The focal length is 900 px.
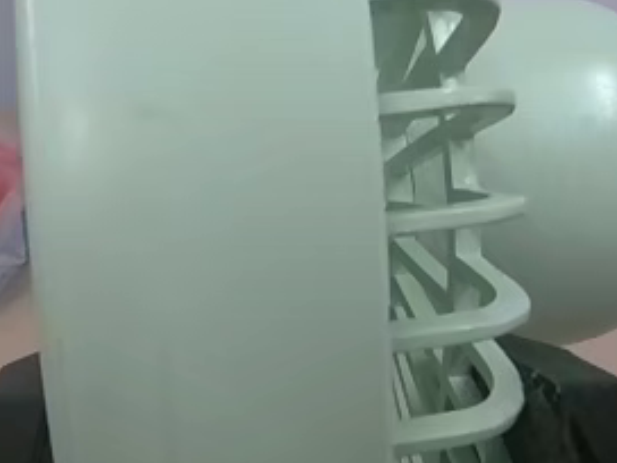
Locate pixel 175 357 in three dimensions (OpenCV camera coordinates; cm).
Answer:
(-0.9, 0.9, 6.1)

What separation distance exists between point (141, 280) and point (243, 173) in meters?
0.010

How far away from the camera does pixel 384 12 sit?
76 millimetres

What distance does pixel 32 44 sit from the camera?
62 millimetres

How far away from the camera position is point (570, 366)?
80 millimetres

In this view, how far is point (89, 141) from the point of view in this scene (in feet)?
0.199

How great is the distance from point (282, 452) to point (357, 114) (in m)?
0.024

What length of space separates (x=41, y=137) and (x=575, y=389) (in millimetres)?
47

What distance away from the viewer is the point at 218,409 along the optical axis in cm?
6.1

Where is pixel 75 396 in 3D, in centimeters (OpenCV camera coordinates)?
(-1.6, 1.2, 6.1)

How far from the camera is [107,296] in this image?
60 millimetres

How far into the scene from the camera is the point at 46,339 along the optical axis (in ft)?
0.202

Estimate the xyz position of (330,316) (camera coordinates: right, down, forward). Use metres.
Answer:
(0.001, 0.006, 0.062)

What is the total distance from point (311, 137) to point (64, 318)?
0.84 inches

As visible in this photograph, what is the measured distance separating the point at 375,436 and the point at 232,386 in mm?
11

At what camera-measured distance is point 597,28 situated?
0.131 meters

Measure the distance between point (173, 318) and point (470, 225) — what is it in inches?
1.16

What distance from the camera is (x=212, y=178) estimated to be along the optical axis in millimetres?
62
